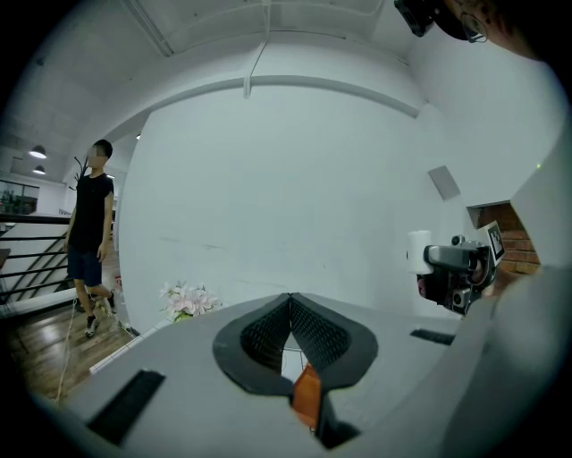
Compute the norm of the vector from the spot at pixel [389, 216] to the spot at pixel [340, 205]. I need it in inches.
11.3
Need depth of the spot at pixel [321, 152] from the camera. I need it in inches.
25.0
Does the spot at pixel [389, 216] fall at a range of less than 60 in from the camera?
yes
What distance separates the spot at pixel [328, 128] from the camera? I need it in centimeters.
63.7
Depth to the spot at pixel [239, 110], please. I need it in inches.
25.7
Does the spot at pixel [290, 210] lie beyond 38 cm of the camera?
yes
